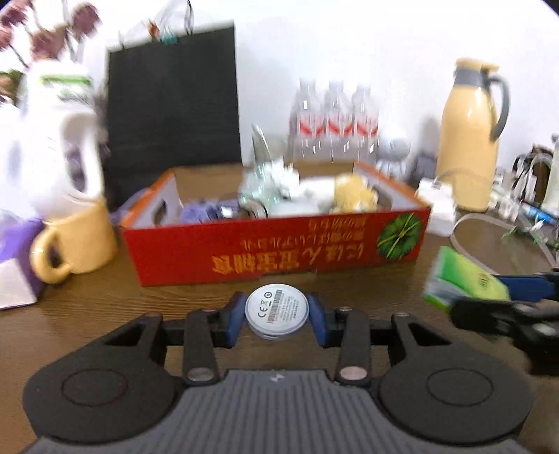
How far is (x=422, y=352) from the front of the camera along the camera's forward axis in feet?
0.20

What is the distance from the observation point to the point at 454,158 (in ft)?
1.37

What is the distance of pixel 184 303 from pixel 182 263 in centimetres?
3.9

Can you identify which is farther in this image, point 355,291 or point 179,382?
point 355,291

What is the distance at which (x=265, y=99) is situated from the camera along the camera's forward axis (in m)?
0.50

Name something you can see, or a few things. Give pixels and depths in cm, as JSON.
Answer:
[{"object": "small white round disc", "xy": [277, 312], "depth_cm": 13.3}]

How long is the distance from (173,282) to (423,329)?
238 mm

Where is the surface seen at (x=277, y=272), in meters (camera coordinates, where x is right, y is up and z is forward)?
(-0.001, -0.039, 0.265)

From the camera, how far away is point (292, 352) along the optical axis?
18.5 cm

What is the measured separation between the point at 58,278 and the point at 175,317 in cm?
17.8

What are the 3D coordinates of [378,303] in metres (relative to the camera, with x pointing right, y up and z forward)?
(0.094, -0.065, 0.228)

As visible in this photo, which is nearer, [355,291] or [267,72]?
[355,291]

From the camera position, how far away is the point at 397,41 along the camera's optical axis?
1.476ft

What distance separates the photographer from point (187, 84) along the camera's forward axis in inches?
14.71

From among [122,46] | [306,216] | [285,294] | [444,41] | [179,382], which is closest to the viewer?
[179,382]

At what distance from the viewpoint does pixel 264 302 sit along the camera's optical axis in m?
0.14

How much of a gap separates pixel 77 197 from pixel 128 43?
0.35 metres

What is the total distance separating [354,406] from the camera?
0.149ft
